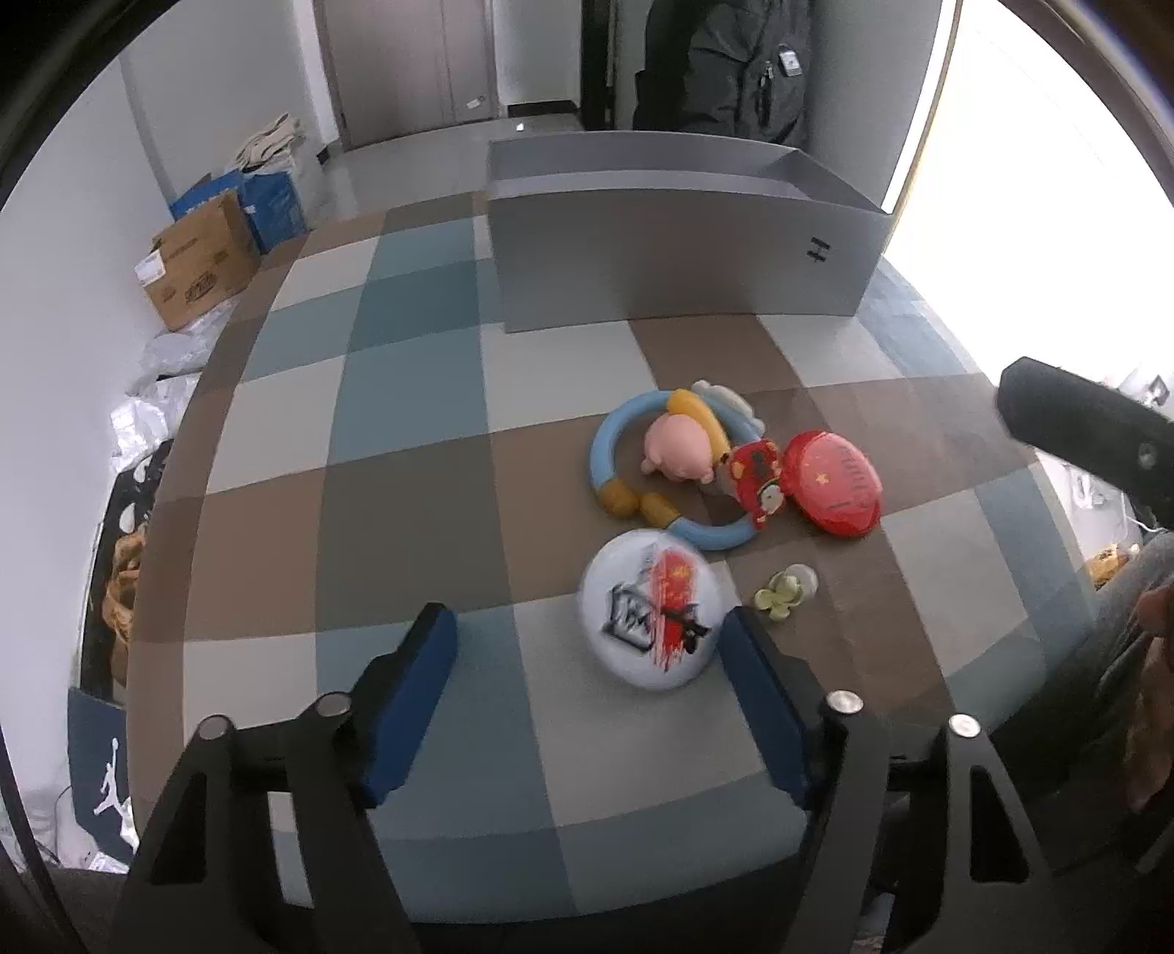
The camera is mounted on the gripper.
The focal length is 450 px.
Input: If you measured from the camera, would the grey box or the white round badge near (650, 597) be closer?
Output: the white round badge
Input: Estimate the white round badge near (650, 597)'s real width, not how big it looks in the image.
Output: 40 mm
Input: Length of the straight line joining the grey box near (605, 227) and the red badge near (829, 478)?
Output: 119 mm
